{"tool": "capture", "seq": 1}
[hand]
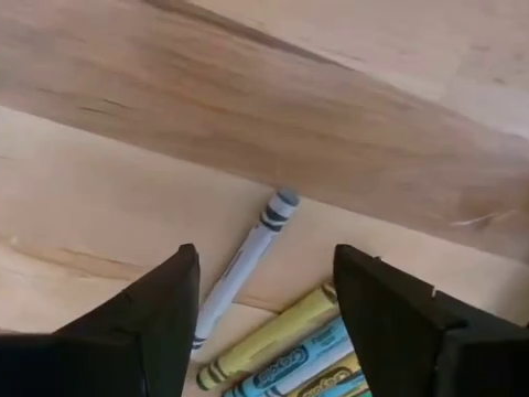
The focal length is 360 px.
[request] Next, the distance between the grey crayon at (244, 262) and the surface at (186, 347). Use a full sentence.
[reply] The distance separating the grey crayon at (244, 262) and the surface at (186, 347) is roughly 5.1 cm.
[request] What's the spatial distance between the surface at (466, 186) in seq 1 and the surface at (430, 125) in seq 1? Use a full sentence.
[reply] In the real scene, the surface at (466, 186) in seq 1 and the surface at (430, 125) in seq 1 are separated by 3.0 cm, point to point.
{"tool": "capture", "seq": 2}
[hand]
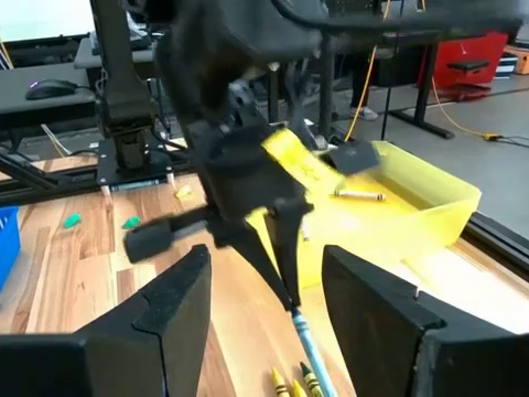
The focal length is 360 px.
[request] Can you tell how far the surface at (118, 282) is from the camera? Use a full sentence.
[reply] From the viewpoint of this photo, the surface at (118, 282) is 39.1 cm away.
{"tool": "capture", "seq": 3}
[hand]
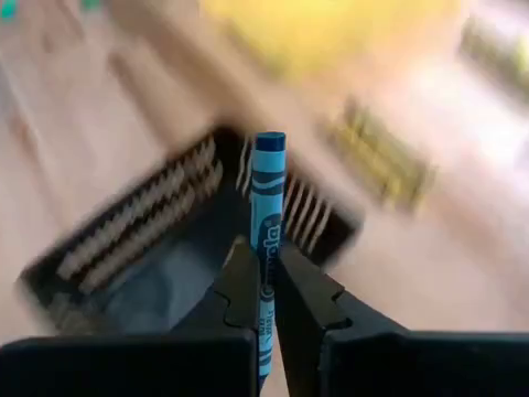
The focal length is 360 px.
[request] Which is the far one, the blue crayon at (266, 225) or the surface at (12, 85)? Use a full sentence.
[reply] Of the blue crayon at (266, 225) and the surface at (12, 85), the one sitting further away is the surface at (12, 85).
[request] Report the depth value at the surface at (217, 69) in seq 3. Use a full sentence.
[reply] From the look of it, the surface at (217, 69) in seq 3 is 32.8 cm from the camera.
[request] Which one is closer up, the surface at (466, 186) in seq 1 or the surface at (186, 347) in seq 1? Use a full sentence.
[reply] Of the surface at (186, 347) in seq 1 and the surface at (466, 186) in seq 1, the one nearer the lens is the surface at (186, 347) in seq 1.
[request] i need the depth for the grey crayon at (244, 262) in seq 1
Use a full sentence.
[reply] Along the camera's viewing axis, the grey crayon at (244, 262) in seq 1 is 13.6 cm out.
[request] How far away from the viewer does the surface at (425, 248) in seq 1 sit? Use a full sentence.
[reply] The surface at (425, 248) in seq 1 lies at roughly 14.6 cm from the camera.
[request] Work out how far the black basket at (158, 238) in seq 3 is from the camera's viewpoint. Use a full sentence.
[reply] The range from the camera to the black basket at (158, 238) in seq 3 is 24.3 cm.
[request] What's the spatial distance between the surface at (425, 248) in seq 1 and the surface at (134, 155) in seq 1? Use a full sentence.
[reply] Measured in 3D, the distance from the surface at (425, 248) in seq 1 to the surface at (134, 155) in seq 1 is 11.5 cm.
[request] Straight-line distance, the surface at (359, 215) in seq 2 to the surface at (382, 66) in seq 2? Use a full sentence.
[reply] The 3D distance between the surface at (359, 215) in seq 2 and the surface at (382, 66) in seq 2 comes to 337.4 cm.
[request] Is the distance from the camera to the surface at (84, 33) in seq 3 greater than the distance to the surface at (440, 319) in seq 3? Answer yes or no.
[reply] Yes
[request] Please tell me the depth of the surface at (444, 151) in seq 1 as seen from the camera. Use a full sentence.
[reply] The camera sees the surface at (444, 151) in seq 1 at a depth of 12.8 cm.
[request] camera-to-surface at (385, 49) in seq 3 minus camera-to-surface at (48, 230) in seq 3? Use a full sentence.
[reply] From the camera, the surface at (385, 49) in seq 3 is more distant than the surface at (48, 230) in seq 3 by 9.2 cm.
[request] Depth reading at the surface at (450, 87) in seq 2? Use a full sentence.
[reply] The surface at (450, 87) in seq 2 lies at roughly 377.4 cm from the camera.
